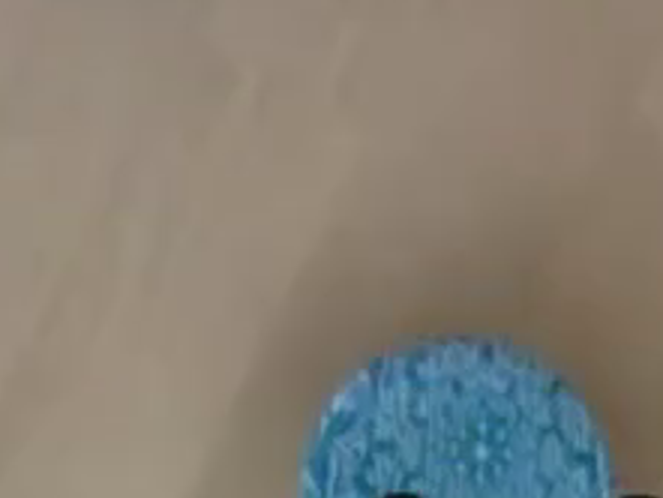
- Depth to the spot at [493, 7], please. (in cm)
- approx. 22.1 centimeters
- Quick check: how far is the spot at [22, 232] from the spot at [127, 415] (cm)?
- approx. 4.9 centimeters
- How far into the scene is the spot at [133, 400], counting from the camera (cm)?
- approx. 22.9 centimeters
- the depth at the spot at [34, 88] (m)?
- approx. 0.235 meters
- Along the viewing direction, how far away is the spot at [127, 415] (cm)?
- approx. 22.9 centimeters
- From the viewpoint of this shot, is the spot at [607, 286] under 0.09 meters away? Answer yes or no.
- no
